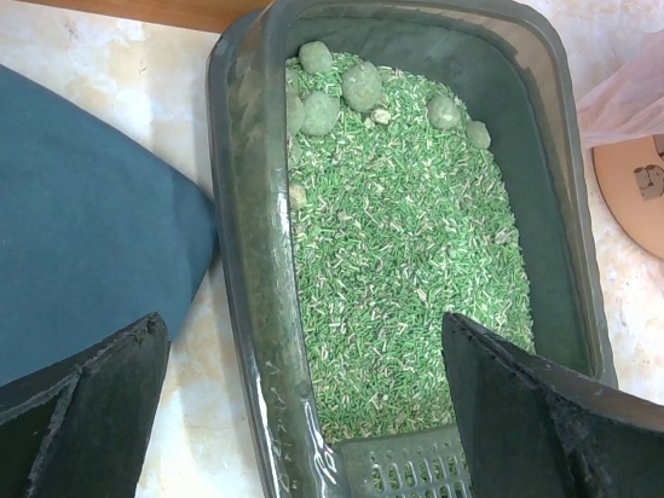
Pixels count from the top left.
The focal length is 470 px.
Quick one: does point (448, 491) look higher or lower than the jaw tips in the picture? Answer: lower
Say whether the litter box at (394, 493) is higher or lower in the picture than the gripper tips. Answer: lower
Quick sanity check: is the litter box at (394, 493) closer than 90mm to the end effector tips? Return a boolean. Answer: false
